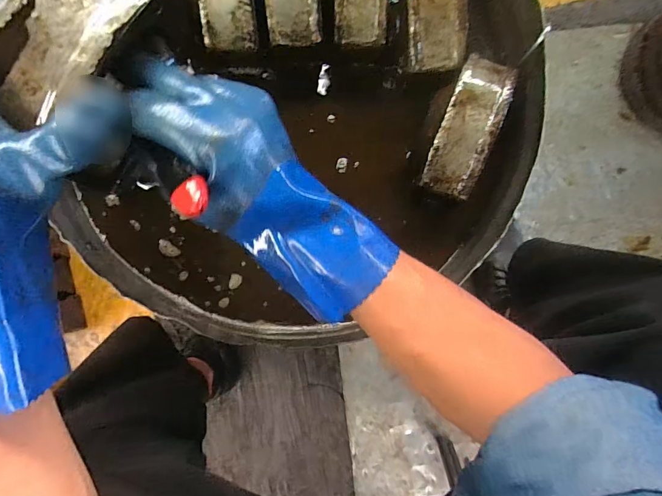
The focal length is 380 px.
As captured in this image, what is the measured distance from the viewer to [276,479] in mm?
818

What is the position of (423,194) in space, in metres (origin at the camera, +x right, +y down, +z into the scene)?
(0.117, -0.068, 0.489)

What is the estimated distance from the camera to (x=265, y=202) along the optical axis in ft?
0.86

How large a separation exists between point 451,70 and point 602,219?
25.06 inches

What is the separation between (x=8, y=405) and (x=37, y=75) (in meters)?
0.18

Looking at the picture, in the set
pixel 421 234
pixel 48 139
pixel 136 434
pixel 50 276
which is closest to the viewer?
pixel 48 139

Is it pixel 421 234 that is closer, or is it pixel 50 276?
pixel 50 276

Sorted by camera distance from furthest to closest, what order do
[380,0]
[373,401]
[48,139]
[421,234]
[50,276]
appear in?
[373,401], [421,234], [380,0], [50,276], [48,139]

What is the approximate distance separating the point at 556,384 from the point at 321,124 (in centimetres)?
37.6

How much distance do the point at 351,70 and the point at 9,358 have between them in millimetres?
462

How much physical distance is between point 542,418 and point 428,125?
13.34 inches

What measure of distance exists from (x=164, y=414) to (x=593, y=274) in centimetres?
53.6

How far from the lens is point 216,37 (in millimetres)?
430

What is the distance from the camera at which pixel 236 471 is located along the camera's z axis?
0.81m

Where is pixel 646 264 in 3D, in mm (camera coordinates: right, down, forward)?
(331, 17, 406)

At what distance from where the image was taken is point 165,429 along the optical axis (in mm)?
396

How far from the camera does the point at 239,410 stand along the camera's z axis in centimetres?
81.0

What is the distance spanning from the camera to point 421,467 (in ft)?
2.71

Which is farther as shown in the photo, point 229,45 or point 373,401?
point 373,401

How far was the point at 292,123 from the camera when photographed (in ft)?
1.60

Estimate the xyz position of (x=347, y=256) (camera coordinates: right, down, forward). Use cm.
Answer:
(1.2, 0.6, 27.4)

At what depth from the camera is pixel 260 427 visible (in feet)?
2.67
